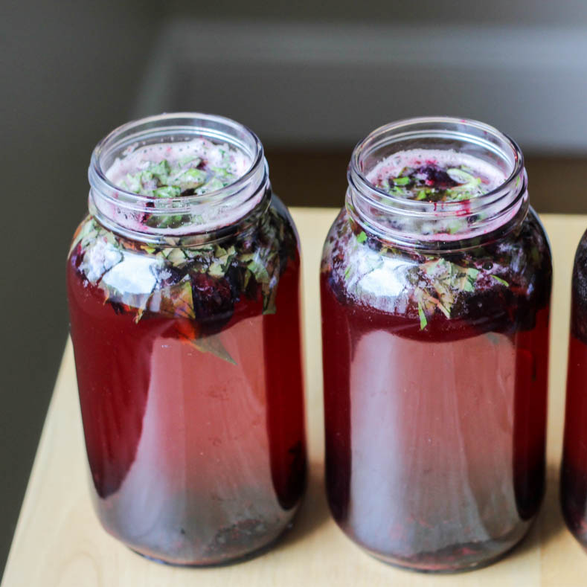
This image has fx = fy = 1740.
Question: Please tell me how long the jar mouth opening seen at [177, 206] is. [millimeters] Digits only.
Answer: 69

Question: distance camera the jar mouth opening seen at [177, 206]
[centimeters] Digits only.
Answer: 66.5

